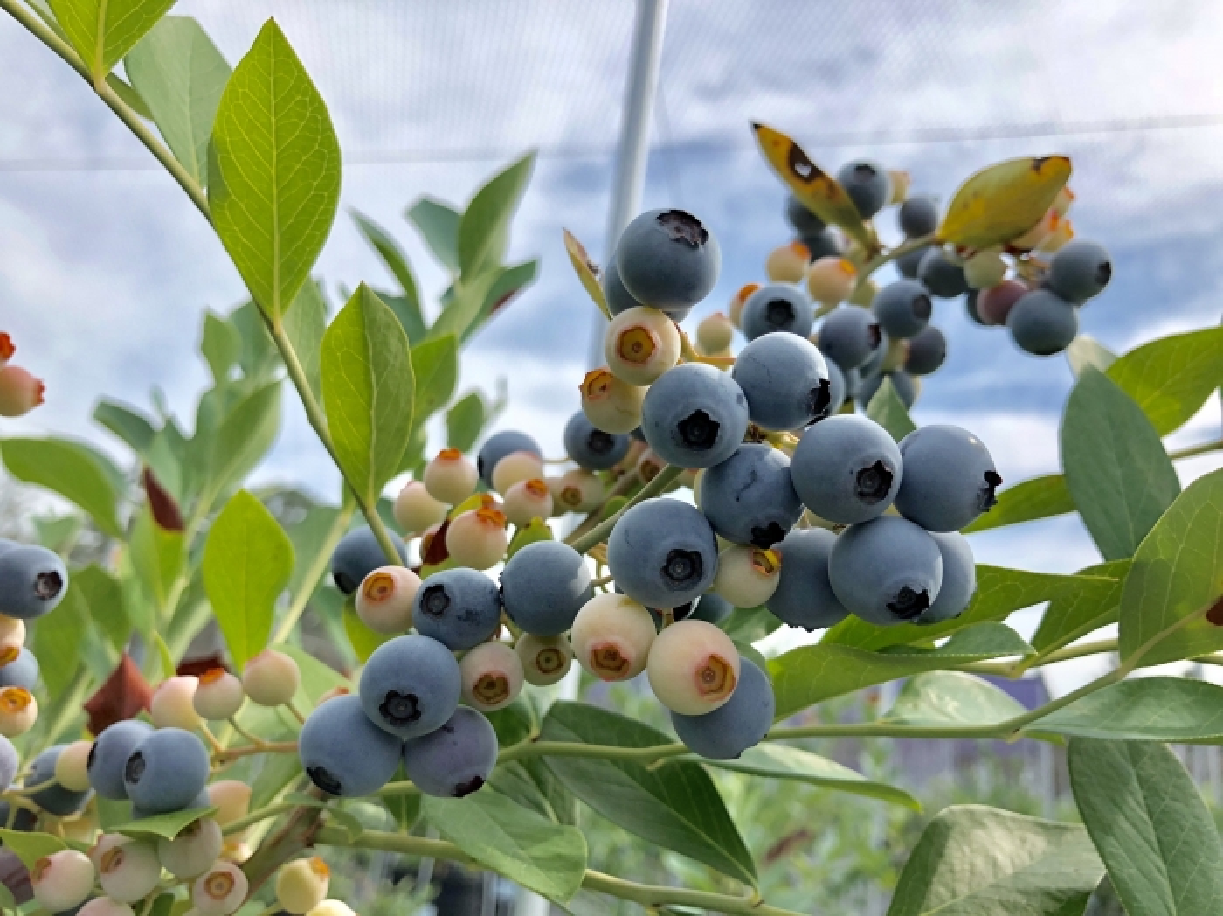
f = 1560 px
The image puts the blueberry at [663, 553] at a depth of 21.9 cm.
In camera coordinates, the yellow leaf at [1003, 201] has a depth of 31.6 cm.
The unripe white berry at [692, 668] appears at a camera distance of 22.3 cm.
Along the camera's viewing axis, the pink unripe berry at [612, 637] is 22.6 cm out.
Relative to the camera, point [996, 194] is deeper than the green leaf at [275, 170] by 6.3 cm.
